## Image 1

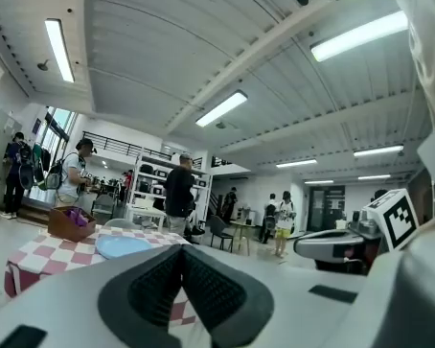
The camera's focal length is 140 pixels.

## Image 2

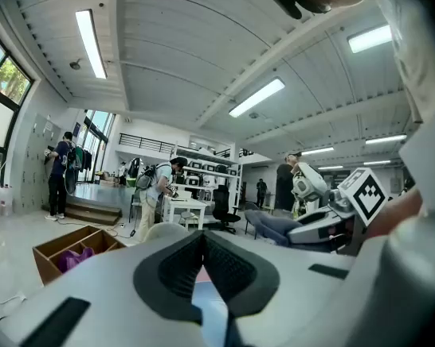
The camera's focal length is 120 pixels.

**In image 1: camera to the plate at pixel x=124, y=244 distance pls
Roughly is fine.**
0.6 m

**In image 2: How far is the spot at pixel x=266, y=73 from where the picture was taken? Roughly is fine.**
1.6 m

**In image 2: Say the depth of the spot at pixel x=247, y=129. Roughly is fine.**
3.6 m

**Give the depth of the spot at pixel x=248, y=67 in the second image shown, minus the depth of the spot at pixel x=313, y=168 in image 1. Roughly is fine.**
-4.1 m

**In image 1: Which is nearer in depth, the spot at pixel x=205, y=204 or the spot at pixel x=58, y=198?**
the spot at pixel x=58, y=198

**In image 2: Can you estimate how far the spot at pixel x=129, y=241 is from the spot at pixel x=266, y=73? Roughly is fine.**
3.5 m

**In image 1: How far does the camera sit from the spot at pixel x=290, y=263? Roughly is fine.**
3.0 m

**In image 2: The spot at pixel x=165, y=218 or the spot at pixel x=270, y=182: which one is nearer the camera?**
the spot at pixel x=165, y=218

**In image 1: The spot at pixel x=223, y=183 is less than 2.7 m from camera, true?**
no

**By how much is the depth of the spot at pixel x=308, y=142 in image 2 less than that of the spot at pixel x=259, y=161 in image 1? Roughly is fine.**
2.0 m

